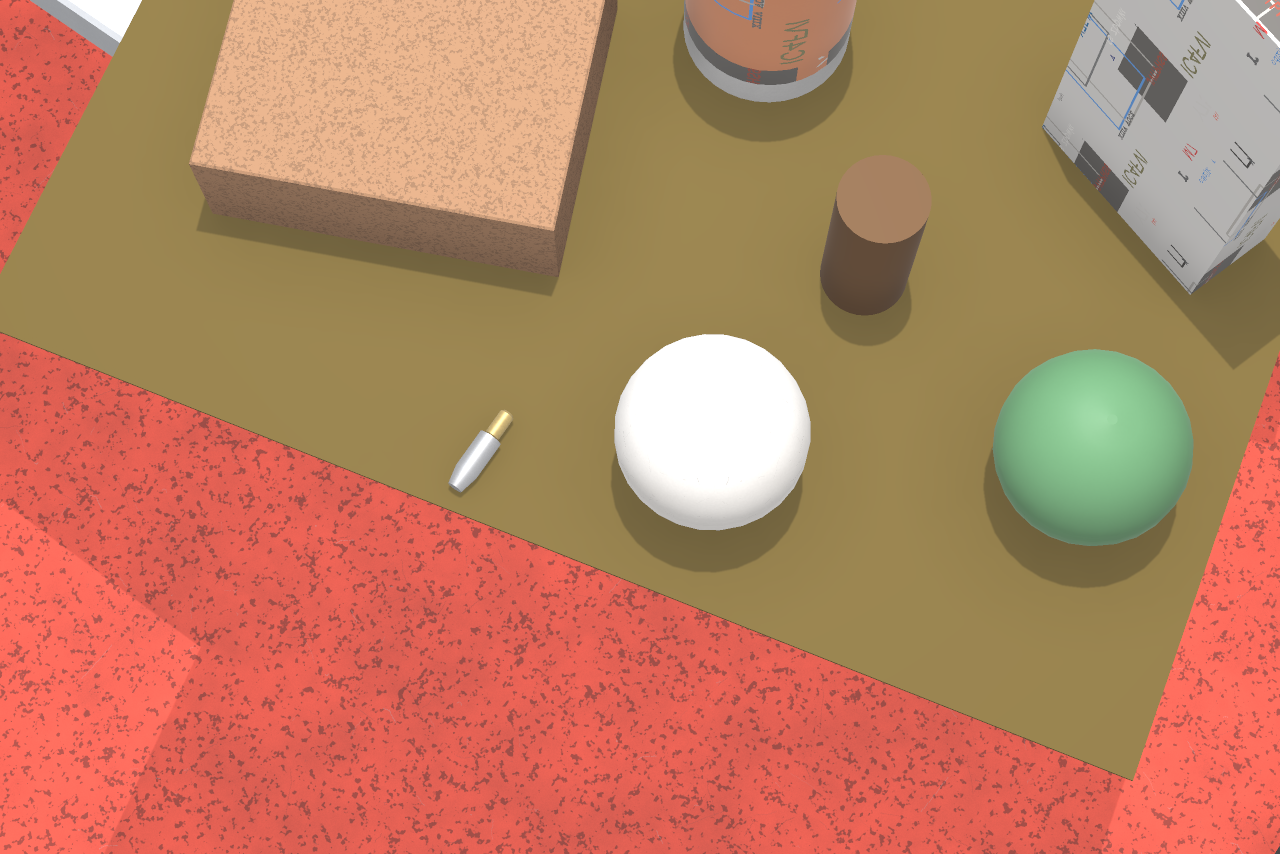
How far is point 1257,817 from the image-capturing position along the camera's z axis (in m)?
1.549

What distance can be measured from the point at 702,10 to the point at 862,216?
10.4 cm

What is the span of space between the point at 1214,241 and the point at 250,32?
343 mm

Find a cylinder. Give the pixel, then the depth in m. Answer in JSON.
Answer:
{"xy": [874, 234], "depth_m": 0.744}

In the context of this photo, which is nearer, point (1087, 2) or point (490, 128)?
point (490, 128)

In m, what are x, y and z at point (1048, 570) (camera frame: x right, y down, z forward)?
(0.143, 0.050, 0.785)

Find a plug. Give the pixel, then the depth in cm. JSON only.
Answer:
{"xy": [479, 452], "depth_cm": 78.8}

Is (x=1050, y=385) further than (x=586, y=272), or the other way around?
(x=586, y=272)

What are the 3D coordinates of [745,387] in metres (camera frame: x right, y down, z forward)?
(0.035, -0.013, 0.736)

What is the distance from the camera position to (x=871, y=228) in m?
0.745

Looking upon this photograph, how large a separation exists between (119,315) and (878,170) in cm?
27.8

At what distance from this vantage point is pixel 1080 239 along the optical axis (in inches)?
32.29

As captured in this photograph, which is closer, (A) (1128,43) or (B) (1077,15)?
(A) (1128,43)

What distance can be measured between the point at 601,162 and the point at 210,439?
858mm

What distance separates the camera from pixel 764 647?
1.583 metres

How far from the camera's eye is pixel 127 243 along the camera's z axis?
820 millimetres

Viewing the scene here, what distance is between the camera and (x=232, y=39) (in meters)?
0.791

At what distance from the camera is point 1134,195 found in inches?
31.54

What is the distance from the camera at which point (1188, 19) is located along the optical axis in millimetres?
692
